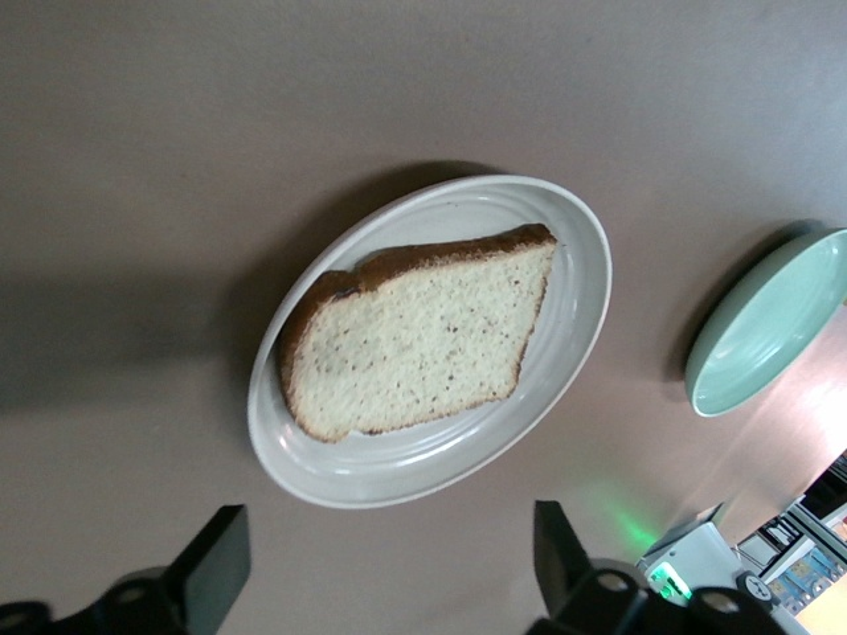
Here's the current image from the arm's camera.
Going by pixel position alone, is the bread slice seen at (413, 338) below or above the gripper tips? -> above
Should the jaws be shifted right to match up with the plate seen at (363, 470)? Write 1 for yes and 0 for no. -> 0
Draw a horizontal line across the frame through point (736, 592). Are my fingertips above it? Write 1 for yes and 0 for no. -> 1
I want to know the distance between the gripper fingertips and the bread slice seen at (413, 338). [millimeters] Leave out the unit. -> 95
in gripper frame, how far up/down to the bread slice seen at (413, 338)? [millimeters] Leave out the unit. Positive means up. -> 48
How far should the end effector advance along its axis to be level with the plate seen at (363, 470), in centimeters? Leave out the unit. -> 12.2
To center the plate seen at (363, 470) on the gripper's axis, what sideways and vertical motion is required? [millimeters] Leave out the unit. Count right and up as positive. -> -26, -31
